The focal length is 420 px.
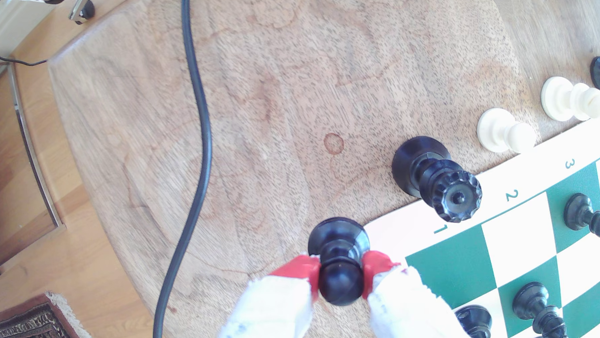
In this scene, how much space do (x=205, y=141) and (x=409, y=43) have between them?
88 mm

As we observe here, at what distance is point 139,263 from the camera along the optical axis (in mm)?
179

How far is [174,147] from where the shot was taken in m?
0.167

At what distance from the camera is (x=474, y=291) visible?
0.171 metres

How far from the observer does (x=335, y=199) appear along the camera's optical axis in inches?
6.57

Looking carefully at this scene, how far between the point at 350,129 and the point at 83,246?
104.2 cm

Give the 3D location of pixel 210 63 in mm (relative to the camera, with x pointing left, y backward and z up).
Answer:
(37, -159, 43)

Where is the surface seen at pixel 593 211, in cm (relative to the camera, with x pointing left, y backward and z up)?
(-13.9, -14.9, -1.9)

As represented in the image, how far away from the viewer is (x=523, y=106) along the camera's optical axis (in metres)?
0.155

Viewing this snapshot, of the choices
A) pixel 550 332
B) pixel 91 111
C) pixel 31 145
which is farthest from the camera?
pixel 31 145

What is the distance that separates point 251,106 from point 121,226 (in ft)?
0.274

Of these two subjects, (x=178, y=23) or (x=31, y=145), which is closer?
(x=178, y=23)

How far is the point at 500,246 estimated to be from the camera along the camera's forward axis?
166 mm

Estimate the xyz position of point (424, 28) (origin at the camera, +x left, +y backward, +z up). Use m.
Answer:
(-0.049, -0.152, 0.057)

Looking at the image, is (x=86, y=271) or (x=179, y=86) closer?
(x=179, y=86)

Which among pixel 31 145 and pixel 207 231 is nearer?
pixel 207 231

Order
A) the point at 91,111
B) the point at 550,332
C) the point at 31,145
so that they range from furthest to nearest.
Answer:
the point at 31,145
the point at 91,111
the point at 550,332

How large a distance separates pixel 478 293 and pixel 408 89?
10.0 cm

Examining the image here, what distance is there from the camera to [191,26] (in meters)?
0.149

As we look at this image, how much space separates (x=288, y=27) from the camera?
15.5 cm

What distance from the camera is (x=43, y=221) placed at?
0.956 meters

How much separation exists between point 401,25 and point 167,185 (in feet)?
0.387

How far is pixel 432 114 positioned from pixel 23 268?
1.344m
